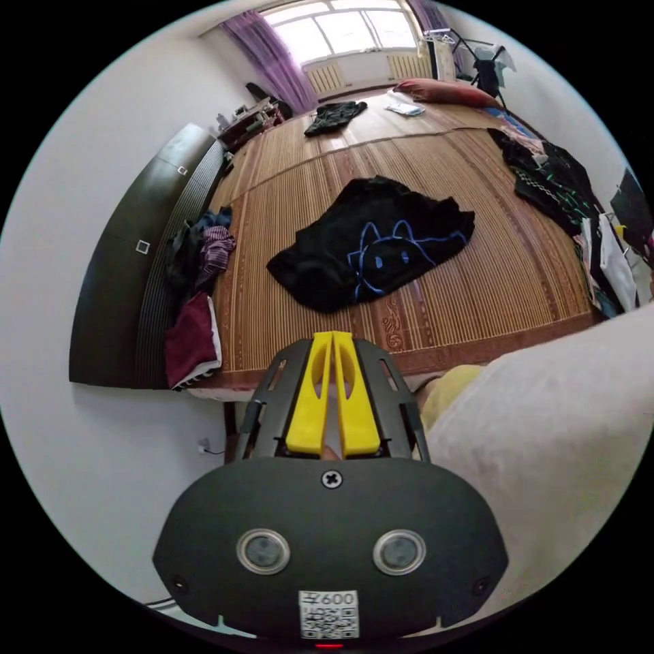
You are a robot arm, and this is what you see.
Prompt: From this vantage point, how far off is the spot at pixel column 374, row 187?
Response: around 28.3 cm

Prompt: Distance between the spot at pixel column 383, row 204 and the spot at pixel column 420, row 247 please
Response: around 10.6 cm

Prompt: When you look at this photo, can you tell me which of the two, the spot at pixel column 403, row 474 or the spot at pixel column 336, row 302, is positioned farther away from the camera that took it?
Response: the spot at pixel column 336, row 302

